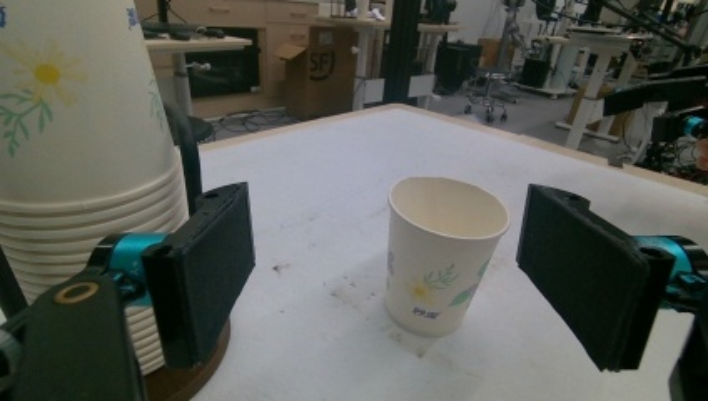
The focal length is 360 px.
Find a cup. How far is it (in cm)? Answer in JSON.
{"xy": [443, 251], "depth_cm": 18.3}
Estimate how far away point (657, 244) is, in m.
0.07
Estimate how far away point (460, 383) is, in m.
0.20
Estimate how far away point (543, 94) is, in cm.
455.6
